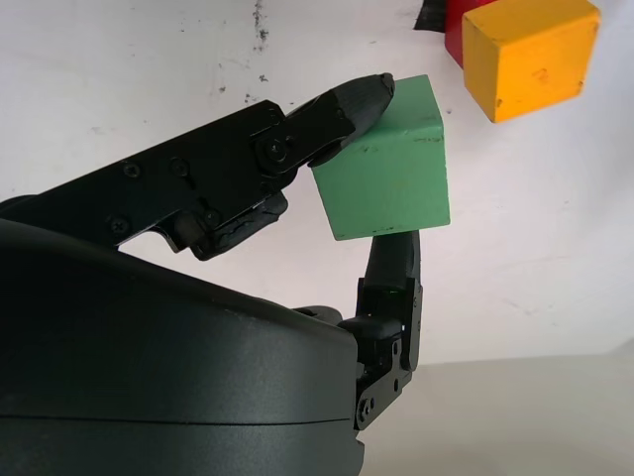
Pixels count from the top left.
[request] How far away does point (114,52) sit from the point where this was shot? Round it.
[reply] Point (114,52) sits about 25 cm away.
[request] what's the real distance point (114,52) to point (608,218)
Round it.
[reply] About 52 cm, straight-line.
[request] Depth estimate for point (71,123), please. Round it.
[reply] Somewhere near 28 cm.
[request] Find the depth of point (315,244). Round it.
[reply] Point (315,244) sits about 42 cm away.
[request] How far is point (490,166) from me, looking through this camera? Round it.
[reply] Close to 37 cm.
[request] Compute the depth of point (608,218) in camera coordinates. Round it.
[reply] The depth is 46 cm.
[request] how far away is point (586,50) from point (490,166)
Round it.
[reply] I'd say 18 cm.
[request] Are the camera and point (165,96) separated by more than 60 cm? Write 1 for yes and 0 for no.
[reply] 0
